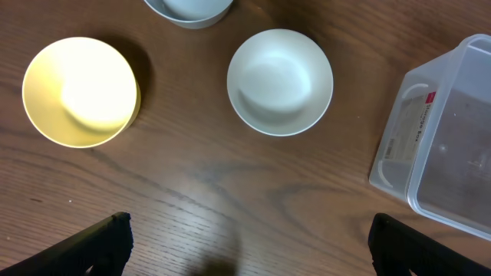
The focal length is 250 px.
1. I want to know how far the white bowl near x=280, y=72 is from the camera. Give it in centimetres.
Around 32.1 centimetres
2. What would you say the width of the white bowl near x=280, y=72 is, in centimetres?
Around 12.1 centimetres
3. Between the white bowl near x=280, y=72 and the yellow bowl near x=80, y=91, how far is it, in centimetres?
Around 25.0 centimetres
